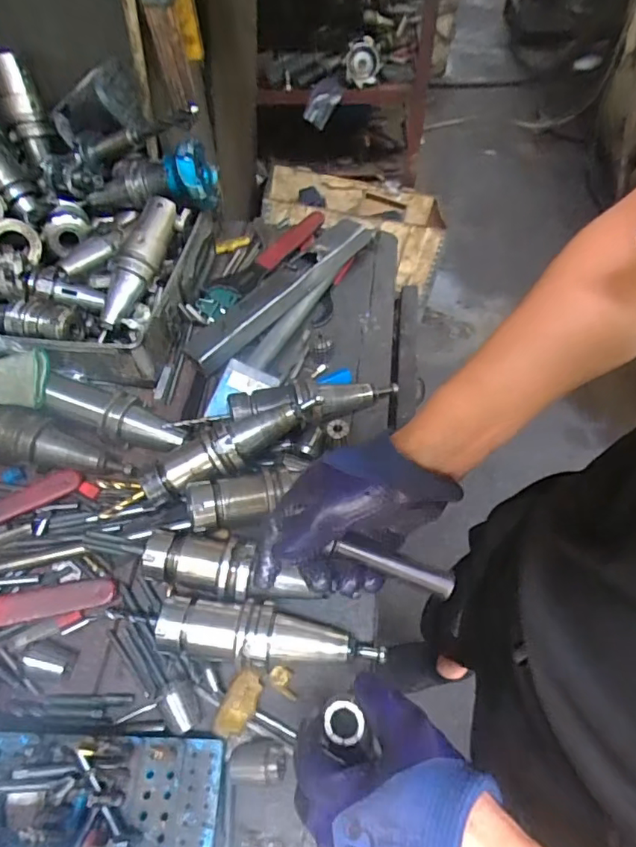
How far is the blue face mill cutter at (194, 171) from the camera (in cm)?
70.6
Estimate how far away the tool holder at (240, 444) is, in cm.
55.4
